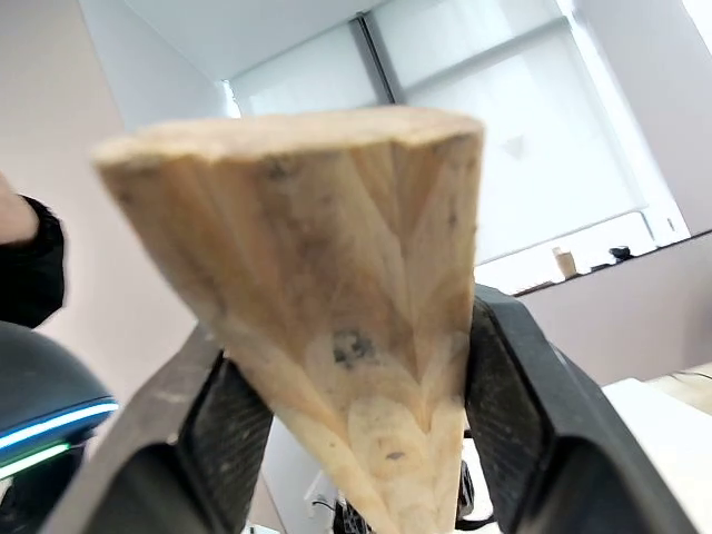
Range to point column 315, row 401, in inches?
2.6 inches

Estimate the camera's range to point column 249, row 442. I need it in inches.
2.6 inches

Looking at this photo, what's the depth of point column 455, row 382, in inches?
2.8 inches

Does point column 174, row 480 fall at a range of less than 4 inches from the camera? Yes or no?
Yes

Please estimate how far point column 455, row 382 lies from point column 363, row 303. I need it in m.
0.030 meters

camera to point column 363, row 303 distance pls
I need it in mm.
56 millimeters

